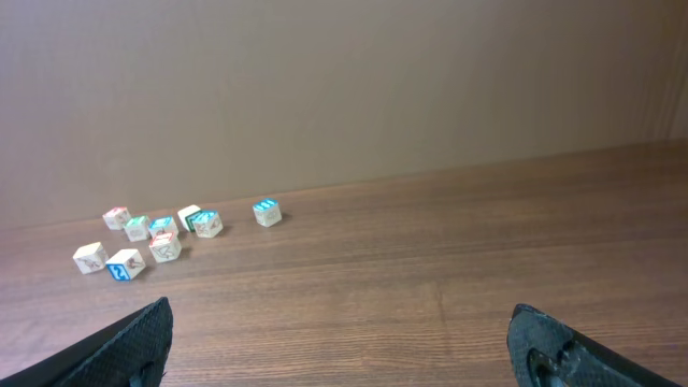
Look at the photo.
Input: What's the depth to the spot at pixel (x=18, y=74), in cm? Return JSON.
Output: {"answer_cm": 56.8}
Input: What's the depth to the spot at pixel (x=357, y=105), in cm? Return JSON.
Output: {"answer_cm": 57.3}
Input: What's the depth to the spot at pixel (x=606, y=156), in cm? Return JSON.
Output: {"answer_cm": 56.3}
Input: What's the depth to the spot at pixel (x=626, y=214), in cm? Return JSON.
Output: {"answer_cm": 41.7}
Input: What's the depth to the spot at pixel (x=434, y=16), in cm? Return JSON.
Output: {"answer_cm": 51.0}
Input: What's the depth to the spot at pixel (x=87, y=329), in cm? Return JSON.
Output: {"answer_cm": 39.2}
